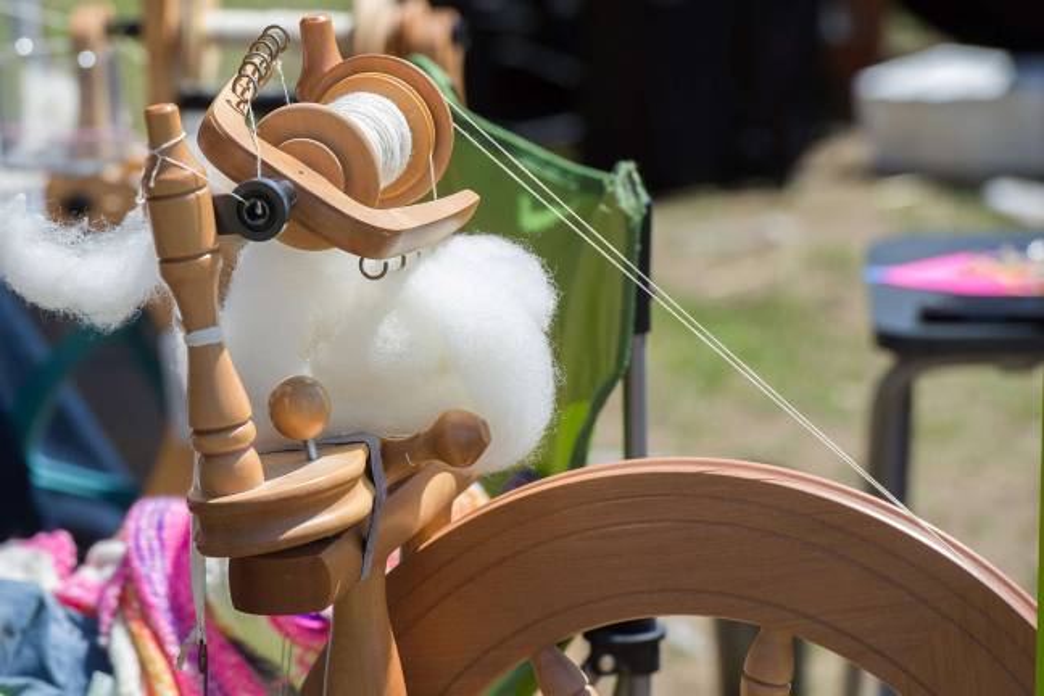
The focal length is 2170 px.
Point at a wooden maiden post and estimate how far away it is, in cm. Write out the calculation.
Location: (200, 306)
Edges: (161, 107), (232, 490)
Apparent size = √((232 - 161)² + (490 - 107)²) = 390 px
True size ≈ 23.6 cm
Depth = focal length × true size / apparent size = 2170 × 23.6 / 390 = 131.3 cm
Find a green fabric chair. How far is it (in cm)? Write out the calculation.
Location: (569, 266)
Edges: (427, 60), (585, 459)
Apparent size = √((585 - 427)² + (459 - 60)²) = 429 px
True size ≈ 36.4 cm
Depth = focal length × true size / apparent size = 2170 × 36.4 / 429 = 184.1 cm
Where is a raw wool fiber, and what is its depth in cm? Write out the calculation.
Location: (400, 339)
Edges: (223, 316), (551, 358)
Apparent size = √((551 - 223)² + (358 - 316)²) = 331 px
True size ≈ 21.9 cm
Depth = focal length × true size / apparent size = 2170 × 21.9 / 331 = 143.6 cm
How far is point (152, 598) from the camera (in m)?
1.69
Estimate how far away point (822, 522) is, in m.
1.40
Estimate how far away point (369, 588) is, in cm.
143.1
